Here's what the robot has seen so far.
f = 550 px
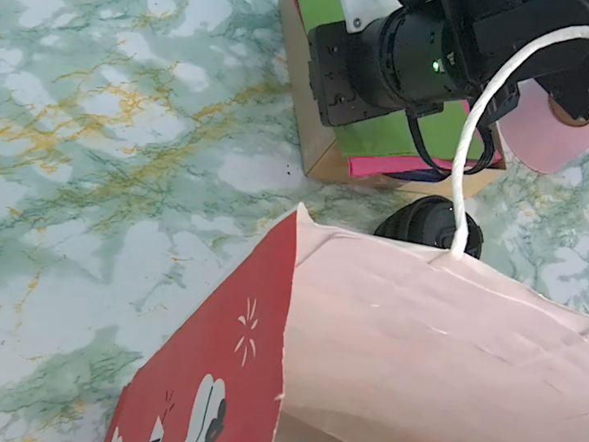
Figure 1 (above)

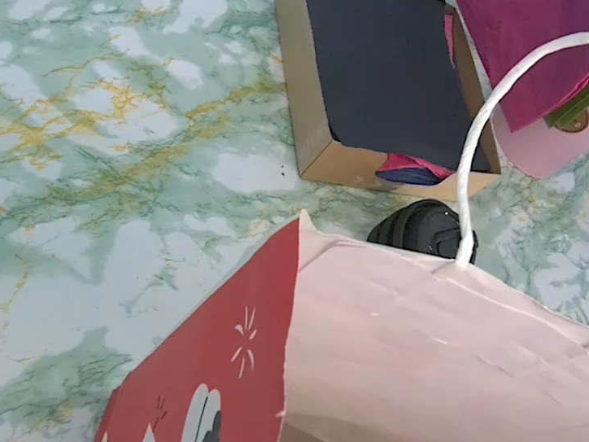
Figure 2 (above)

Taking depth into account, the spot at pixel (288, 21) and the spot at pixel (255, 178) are 16.7 centimetres apart.
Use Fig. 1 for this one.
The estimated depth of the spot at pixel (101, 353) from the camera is 37.4 centimetres.
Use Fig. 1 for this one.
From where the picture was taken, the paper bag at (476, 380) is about 26.7 centimetres away.
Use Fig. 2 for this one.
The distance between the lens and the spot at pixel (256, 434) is 13.5 centimetres.
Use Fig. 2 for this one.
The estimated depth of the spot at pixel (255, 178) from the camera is 49.2 centimetres.
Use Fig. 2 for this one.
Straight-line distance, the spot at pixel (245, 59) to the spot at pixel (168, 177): 15.5 centimetres.
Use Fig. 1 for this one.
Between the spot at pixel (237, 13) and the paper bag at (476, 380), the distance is 43.6 centimetres.
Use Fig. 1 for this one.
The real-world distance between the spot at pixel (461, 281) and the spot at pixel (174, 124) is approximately 34.4 centimetres.
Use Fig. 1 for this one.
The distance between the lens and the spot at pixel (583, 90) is 27.5 centimetres.
